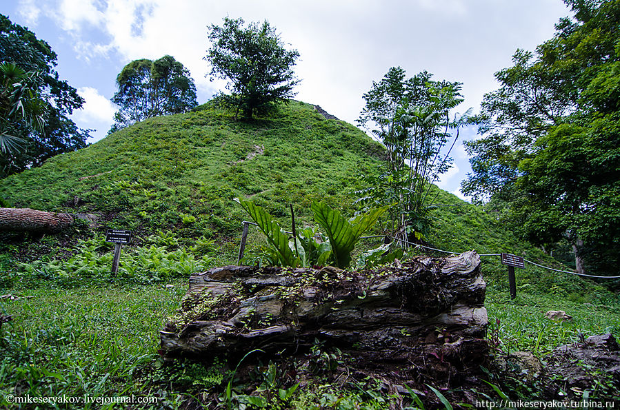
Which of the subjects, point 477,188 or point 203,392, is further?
point 477,188

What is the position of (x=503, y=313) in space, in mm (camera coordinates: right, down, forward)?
(2771, 1548, 3799)

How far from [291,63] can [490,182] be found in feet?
48.1

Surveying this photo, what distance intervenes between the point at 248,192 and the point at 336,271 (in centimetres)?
846

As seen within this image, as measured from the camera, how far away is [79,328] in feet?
7.36

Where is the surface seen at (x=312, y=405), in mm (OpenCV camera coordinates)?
(11, 1035, 1370)

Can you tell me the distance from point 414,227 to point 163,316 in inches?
214

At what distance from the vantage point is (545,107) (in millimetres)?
10211

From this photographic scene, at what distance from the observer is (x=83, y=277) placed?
4742 millimetres

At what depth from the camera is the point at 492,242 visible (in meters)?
8.80

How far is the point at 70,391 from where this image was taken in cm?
143

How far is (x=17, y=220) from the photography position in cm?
582

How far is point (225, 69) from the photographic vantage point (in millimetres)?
18125

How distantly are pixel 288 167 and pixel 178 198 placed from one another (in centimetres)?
566

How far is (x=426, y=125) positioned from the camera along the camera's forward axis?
253 inches

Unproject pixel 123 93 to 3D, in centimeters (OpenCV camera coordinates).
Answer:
(-2137, -1282, 3048)

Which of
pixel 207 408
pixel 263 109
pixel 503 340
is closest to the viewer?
pixel 207 408

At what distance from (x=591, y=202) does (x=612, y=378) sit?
277 inches

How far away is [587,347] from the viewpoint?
180 cm

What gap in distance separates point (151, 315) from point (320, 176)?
33.0 ft

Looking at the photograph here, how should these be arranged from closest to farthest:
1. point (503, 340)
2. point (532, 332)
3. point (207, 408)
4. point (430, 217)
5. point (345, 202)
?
point (207, 408) < point (503, 340) < point (532, 332) < point (430, 217) < point (345, 202)

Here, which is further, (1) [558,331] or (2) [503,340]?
(1) [558,331]

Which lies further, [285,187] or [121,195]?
[285,187]
